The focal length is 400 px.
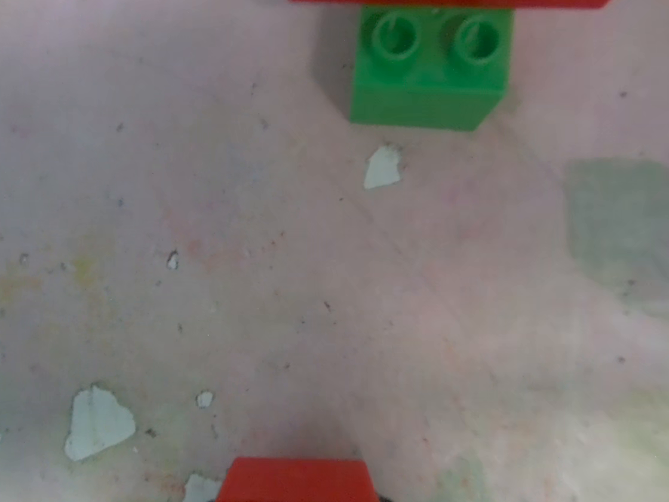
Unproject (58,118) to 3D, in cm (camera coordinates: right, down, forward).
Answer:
(-7.4, -3.3, 10.2)

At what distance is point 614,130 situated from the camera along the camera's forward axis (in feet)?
0.341

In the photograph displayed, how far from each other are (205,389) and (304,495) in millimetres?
38

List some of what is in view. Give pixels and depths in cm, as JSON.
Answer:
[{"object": "small red brick", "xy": [295, 490], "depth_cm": 7.6}]

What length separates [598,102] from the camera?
0.342 feet

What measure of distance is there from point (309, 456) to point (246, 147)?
0.074 meters

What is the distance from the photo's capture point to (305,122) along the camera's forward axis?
0.338 ft

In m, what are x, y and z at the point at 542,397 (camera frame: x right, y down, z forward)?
(0.049, 0.033, 0.099)

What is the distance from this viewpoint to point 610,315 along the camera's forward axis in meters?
0.101

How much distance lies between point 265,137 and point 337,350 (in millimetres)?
54

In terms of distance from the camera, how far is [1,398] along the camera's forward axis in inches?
3.83

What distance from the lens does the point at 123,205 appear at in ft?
0.331

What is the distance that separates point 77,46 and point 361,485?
0.403 ft

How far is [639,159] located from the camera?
0.103 metres

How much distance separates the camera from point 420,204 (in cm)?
10.2
